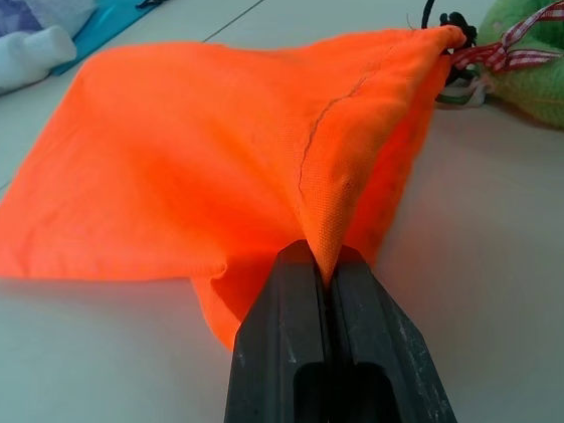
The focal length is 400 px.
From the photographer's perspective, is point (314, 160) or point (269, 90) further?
point (269, 90)

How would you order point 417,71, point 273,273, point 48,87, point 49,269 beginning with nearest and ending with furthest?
point 273,273 < point 417,71 < point 49,269 < point 48,87

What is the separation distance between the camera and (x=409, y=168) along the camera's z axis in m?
0.128

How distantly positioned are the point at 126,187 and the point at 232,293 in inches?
3.15

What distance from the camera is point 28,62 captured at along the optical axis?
1.099ft

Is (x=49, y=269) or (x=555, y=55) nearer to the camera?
(x=555, y=55)

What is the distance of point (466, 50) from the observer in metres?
0.142

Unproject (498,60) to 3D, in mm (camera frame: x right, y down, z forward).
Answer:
(72, -51, 134)

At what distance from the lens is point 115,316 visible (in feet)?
0.457

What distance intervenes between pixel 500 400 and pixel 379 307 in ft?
0.133

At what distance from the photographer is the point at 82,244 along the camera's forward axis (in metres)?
0.154

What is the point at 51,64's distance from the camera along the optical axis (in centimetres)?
33.8

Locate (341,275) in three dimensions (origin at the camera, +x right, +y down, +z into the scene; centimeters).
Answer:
(1.1, 1.2, 7.5)

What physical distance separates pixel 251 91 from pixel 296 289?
82 millimetres

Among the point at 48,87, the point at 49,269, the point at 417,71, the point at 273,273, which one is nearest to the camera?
the point at 273,273

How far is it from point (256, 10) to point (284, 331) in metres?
0.268

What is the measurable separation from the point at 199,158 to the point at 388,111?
72mm

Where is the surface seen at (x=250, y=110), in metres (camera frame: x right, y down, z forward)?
(-0.010, -0.032, 0.127)

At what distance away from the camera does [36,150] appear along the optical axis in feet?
0.666

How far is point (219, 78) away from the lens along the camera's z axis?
0.497 ft

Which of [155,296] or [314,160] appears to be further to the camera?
[155,296]

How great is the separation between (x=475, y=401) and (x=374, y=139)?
0.204 feet

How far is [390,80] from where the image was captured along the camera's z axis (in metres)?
0.115
